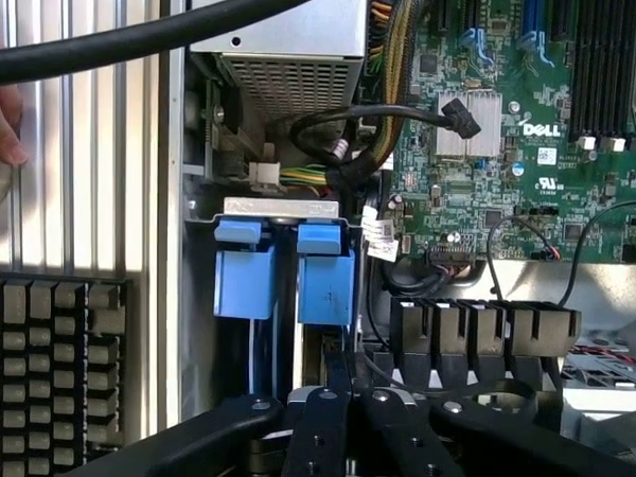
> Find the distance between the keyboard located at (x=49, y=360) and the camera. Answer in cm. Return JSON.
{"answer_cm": 28.8}
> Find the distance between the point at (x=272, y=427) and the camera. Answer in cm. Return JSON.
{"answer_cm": 10.2}
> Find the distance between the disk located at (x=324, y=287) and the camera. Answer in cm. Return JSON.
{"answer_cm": 16.3}
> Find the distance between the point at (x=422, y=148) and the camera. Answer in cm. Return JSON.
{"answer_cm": 29.9}
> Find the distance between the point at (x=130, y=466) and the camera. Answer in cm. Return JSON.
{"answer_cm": 7.8}
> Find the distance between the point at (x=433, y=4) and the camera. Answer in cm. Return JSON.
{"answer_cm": 28.9}
